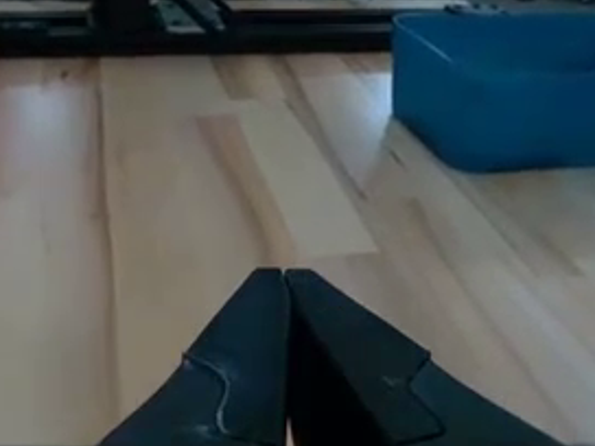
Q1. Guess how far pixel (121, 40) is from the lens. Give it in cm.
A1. 58.2

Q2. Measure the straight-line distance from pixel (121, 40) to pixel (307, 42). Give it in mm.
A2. 165

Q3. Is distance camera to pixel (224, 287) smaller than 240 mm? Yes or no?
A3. no

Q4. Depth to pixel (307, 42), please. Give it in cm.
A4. 63.0

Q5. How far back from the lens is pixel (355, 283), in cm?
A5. 34.6

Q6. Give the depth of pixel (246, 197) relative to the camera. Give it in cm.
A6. 40.3

